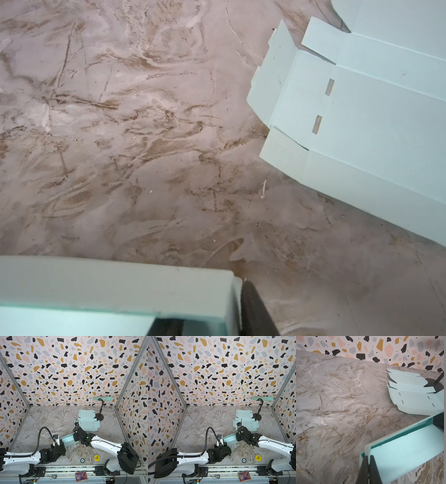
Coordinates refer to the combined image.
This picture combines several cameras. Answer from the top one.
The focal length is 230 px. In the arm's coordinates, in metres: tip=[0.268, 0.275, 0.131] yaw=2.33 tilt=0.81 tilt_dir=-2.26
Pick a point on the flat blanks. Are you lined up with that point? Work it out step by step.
Flat blanks: pixel (404, 126)
Where the gripper would land if lowered straight down: (225, 271)
Gap right in the picture: about 0.180 m
Gap up in the picture: about 0.123 m
Picture right, in the arm's axes = (cos(yaw), sin(yaw)) = (cos(2.33), sin(2.33)) = (-0.688, 0.725)
Picture up, in the arm's axes = (-sin(yaw), cos(yaw)) = (-0.725, -0.688)
Move = gap right * picture right + gap up * picture up = 0.180 * (-0.688, 0.725) + 0.123 * (-0.725, -0.688) = (-0.213, 0.046) m
New position = tip + move = (0.268, 0.275) + (-0.213, 0.046) = (0.055, 0.321) m
Length of the move = sqrt((-0.213)^2 + 0.046^2) = 0.218 m
Lined up (within 0.02 m)? 0.218 >= 0.02, so no
